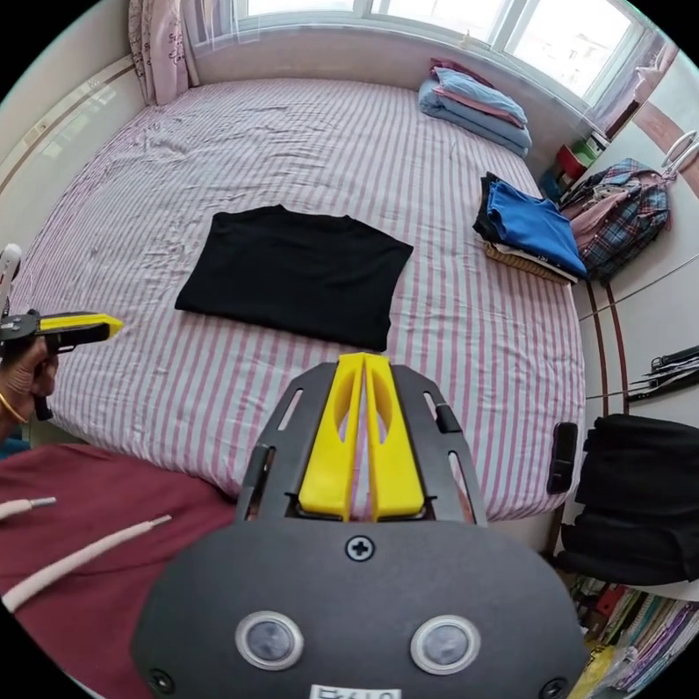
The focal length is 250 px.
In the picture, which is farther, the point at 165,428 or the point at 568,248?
the point at 568,248

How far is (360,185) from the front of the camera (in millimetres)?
718

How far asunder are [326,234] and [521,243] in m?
0.549

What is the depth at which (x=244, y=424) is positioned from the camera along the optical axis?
502 mm

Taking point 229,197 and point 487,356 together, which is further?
point 229,197

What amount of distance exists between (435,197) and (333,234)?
40.8cm

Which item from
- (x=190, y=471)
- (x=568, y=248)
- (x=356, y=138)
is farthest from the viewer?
(x=356, y=138)

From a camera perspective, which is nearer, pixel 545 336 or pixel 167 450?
pixel 167 450

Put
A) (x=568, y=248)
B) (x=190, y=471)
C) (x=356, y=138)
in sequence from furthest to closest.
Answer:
(x=356, y=138) > (x=568, y=248) > (x=190, y=471)

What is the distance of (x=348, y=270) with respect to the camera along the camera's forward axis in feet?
2.006

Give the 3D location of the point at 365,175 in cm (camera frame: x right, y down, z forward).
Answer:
(4.9, -60.4, 73.6)

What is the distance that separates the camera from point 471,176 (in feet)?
2.588

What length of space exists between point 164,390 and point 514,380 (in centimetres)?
88.9

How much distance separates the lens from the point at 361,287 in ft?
1.966

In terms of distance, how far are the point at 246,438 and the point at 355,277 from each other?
0.457 m

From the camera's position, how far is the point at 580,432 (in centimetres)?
51.4

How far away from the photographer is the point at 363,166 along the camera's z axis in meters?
0.750

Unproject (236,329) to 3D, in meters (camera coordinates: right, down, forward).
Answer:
(-0.270, -0.049, 0.557)

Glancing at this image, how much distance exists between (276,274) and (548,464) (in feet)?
2.912

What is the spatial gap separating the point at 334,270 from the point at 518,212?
0.602 meters

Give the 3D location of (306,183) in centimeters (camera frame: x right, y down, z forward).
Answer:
(-14.9, -54.8, 70.8)

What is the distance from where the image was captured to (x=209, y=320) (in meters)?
0.560

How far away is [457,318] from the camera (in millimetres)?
599
